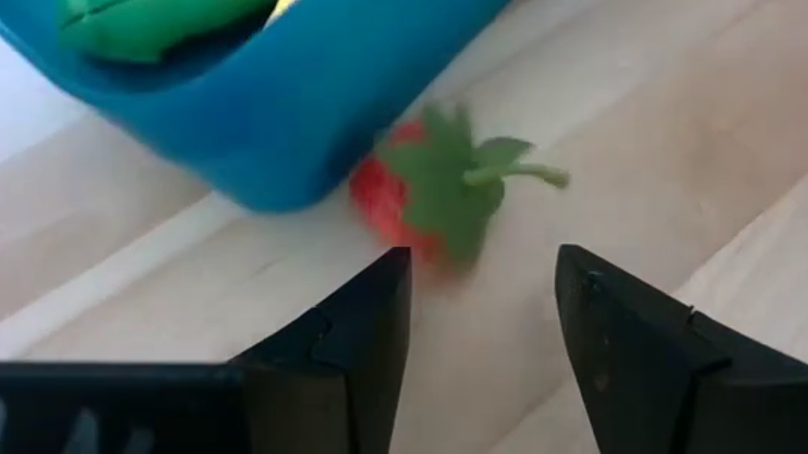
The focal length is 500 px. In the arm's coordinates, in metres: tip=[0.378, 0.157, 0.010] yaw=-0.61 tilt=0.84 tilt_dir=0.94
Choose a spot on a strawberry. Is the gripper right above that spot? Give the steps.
Strawberry: pixel (427, 186)
Spot straight below the gripper: (466, 289)
Gap right in the picture: about -0.009 m
Gap up in the picture: about 0.020 m
Picture right, in the arm's axes = (cos(yaw), sin(yaw)) = (cos(-0.61), sin(-0.61)) = (0.820, -0.573)
Picture up, in the arm's axes = (-sin(yaw), cos(yaw)) = (0.573, 0.820)
Move = gap right * picture right + gap up * picture up = -0.009 * (0.820, -0.573) + 0.020 * (0.573, 0.820) = (0.004, 0.022) m
Goal = tip + move = (0.378, 0.157) + (0.004, 0.022) = (0.382, 0.179) m
Distance to move = sqrt(0.004^2 + 0.022^2) = 0.022 m
Lined up (within 0.02 m)? 0.022 >= 0.02, so no
